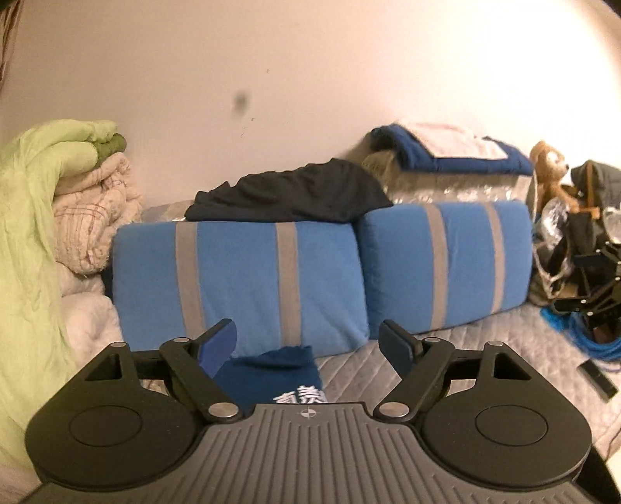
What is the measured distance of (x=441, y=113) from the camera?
824mm

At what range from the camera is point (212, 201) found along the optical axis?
0.63 meters

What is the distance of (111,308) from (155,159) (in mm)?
504

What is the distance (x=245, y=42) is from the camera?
0.68 metres

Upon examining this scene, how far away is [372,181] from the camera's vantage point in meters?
0.69

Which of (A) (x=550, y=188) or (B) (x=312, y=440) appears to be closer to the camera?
(B) (x=312, y=440)

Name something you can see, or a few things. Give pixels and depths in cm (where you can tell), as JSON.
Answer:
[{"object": "black garment", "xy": [295, 194], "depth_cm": 64.8}, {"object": "quilted bed cover", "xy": [482, 332], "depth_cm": 66.2}, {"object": "shirt", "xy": [281, 374], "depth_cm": 55.1}, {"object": "green blanket", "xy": [31, 217]}, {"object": "teddy bear", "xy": [549, 175]}]

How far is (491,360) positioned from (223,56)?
3.077ft

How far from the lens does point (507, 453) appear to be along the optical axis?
38 millimetres

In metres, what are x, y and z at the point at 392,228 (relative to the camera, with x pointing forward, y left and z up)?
(0.645, -0.197, 0.073)

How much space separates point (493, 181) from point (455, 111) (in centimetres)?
28.9

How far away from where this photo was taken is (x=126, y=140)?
2.355 ft

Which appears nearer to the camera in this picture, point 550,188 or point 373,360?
point 373,360

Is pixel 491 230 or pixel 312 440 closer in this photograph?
pixel 312 440

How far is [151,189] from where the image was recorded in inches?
31.28

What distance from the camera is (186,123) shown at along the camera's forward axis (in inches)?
29.30

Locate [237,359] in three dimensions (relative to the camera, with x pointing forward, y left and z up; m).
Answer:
(0.578, 0.149, -0.212)

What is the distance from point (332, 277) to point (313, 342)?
0.498 feet
